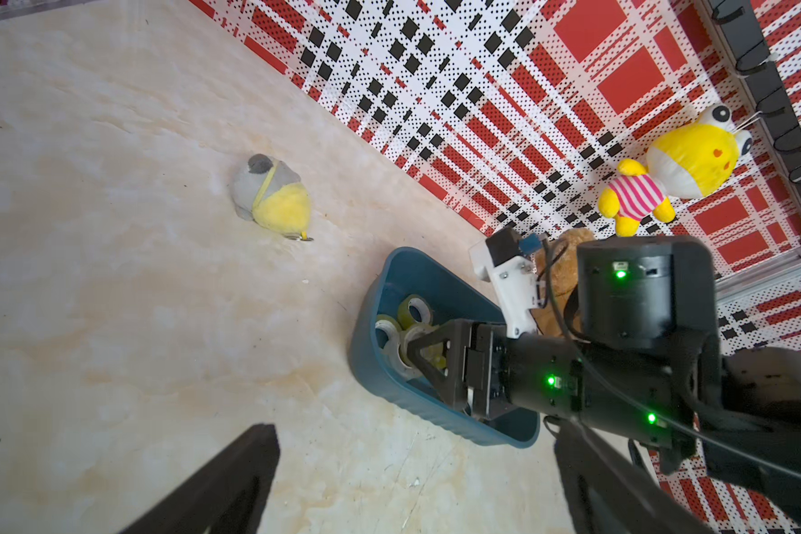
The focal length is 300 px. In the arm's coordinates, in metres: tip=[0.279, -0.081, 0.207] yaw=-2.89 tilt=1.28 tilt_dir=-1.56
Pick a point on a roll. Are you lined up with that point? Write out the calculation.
Roll: pixel (412, 300)
Where the gripper would land if lowered vertically: (240, 502)
Gap right in the picture ≈ 0.132 m
Gap up in the picture ≈ 0.206 m
Picture right, in the arm's axes = (cos(yaw), sin(yaw)) = (cos(-2.89), sin(-2.89)) = (-0.969, -0.249)
Picture up, in the arm's axes = (-sin(yaw), cos(yaw)) = (0.249, -0.969)
Move = gap right × picture right + gap up × picture up = 0.132 × (-0.969, -0.249) + 0.206 × (0.249, -0.969) = (-0.077, -0.232) m
Goal = tip + move = (0.279, -0.081) + (-0.077, -0.232) = (0.202, -0.313) m
Length of the move = √((-0.077)² + (-0.232)²) = 0.244 m
Lined up (within 0.02 m)? 0.244 ≥ 0.02, so no
